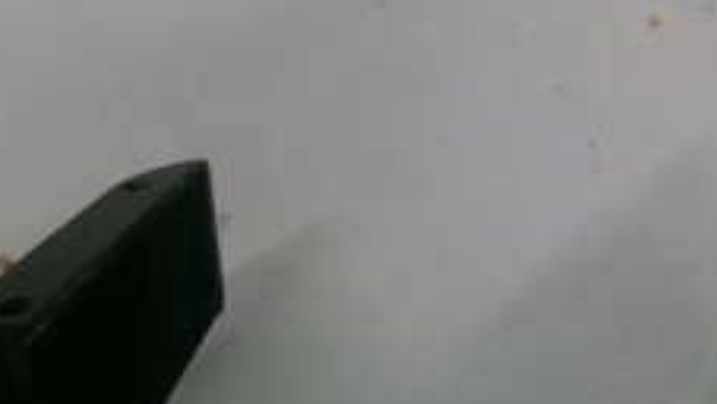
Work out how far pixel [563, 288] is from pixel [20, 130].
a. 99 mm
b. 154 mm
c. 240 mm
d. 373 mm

a.

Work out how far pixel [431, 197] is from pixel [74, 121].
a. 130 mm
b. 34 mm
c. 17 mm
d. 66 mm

d.

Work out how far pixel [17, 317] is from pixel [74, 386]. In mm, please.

9 mm

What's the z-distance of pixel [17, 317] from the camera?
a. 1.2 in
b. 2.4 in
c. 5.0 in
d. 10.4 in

b.

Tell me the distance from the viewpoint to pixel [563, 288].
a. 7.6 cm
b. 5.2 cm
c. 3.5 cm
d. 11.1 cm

d.

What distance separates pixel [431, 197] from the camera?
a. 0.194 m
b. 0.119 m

b.

